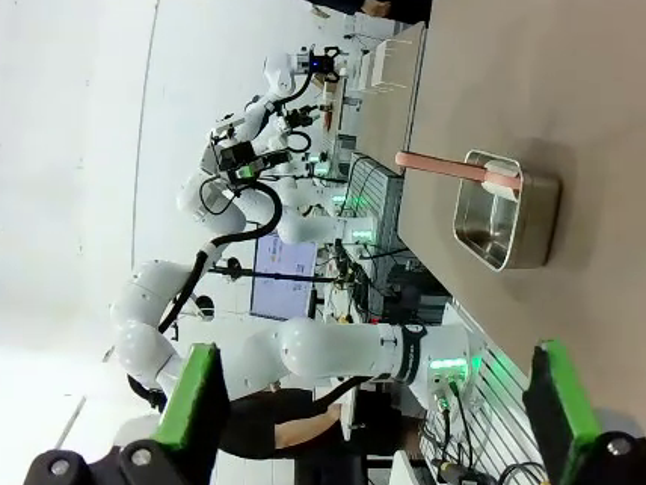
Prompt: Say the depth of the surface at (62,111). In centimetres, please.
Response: Around 415 cm.

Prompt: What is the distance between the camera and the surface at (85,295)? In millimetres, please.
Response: Around 4656 mm.

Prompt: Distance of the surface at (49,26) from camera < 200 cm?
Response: No.

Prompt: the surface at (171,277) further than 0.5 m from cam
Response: Yes.

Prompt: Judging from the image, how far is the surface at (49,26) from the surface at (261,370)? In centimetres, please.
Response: Around 411 cm.

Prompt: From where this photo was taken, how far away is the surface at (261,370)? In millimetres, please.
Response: Around 1052 mm.

